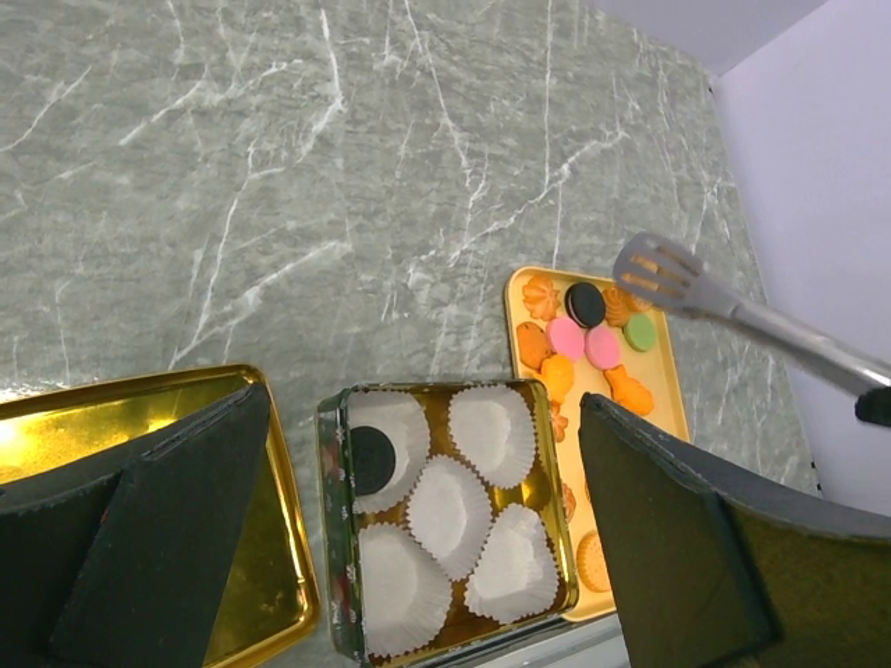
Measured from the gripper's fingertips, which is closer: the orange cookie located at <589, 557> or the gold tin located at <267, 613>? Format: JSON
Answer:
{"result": "gold tin"}
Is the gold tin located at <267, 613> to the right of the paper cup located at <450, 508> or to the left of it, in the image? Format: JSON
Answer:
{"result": "left"}
